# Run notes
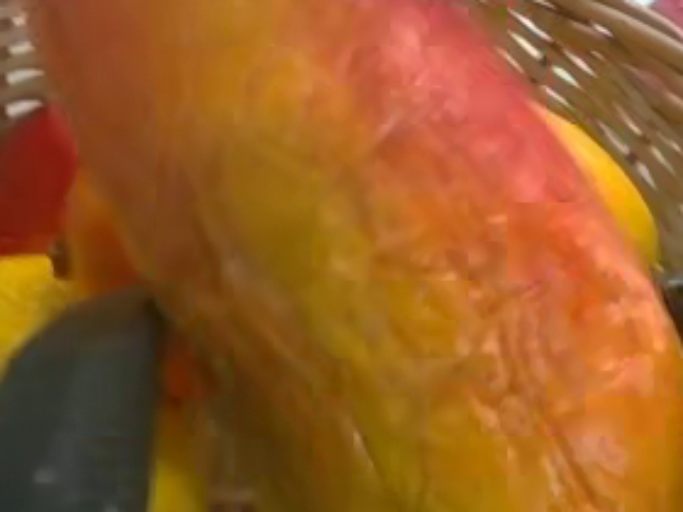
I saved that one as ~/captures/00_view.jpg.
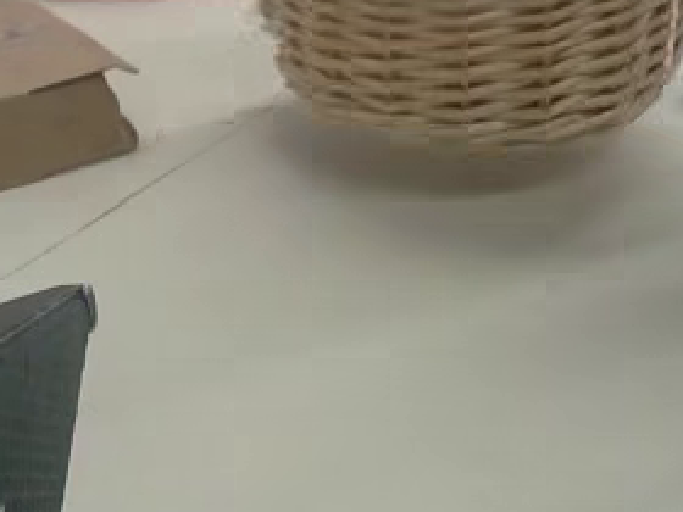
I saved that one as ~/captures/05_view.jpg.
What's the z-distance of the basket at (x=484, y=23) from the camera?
375 mm
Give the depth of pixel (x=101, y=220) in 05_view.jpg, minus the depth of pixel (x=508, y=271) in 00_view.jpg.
341 mm
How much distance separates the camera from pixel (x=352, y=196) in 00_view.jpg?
81 mm
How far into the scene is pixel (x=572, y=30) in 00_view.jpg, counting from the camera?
235 mm
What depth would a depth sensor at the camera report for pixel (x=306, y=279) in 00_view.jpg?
81 mm
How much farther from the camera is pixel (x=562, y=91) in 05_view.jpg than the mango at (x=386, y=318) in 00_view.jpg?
315 mm
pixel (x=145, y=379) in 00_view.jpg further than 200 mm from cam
no
